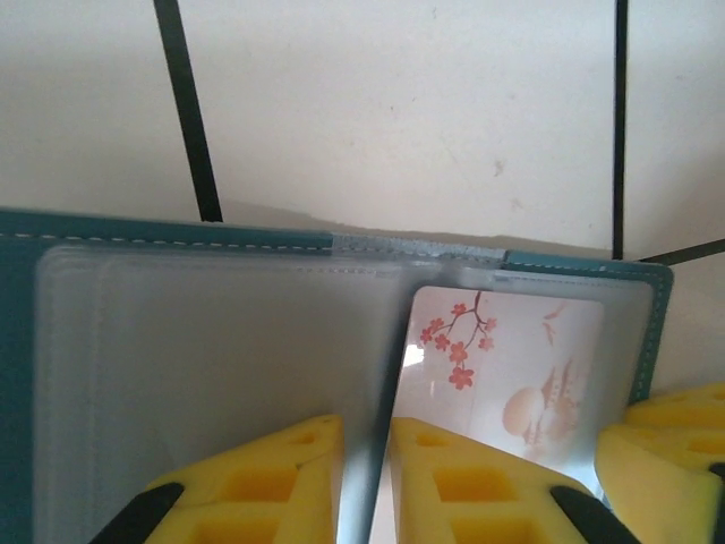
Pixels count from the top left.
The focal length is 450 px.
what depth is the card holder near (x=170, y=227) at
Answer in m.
0.080
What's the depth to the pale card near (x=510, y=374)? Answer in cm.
10.9
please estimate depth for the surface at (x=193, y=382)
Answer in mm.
87
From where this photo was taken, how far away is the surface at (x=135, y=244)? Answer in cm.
7.9
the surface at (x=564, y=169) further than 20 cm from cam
no
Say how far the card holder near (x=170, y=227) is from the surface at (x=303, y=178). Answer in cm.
2.7
